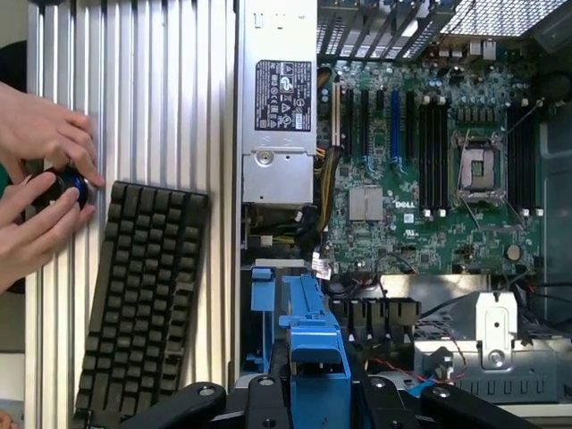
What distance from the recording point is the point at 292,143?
0.314 m

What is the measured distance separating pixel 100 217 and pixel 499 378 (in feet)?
1.726

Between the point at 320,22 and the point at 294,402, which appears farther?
the point at 320,22

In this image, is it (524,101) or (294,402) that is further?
(524,101)

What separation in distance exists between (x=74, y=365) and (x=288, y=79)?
456 millimetres

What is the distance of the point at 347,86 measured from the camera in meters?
0.468

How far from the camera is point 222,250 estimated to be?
18.59 inches

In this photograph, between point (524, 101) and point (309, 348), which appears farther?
point (524, 101)

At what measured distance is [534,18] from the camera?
40.0cm

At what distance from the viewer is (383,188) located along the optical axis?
46.7 cm

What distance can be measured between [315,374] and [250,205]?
0.766 feet

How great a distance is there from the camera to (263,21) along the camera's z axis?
313 millimetres

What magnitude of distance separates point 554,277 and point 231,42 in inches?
20.98

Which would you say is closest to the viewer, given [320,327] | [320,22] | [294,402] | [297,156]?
[294,402]

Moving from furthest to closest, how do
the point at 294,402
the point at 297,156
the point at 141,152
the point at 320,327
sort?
the point at 141,152 > the point at 297,156 > the point at 320,327 > the point at 294,402

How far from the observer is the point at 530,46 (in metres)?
0.465

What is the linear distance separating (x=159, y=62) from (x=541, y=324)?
619mm

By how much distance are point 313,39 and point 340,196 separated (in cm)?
20.4

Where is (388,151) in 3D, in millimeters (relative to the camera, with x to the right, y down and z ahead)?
(137, -90, 468)

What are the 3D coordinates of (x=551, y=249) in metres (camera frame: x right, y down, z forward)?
(0.354, 0.041, 0.462)

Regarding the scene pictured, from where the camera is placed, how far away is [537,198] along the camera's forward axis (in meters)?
0.476

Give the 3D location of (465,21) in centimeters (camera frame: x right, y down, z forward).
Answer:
(20.5, -22.5, 39.6)

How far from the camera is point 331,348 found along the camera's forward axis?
109mm
